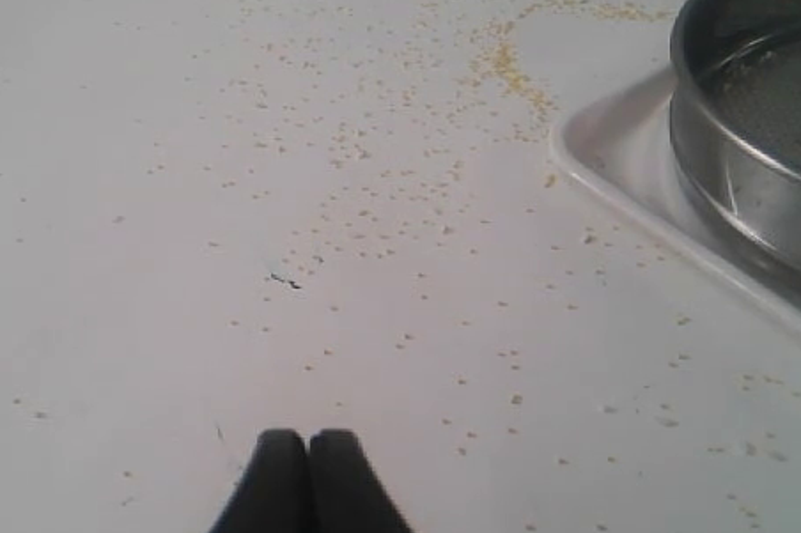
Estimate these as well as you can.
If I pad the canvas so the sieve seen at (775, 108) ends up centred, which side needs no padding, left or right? left
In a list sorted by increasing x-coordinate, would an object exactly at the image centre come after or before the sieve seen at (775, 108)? before
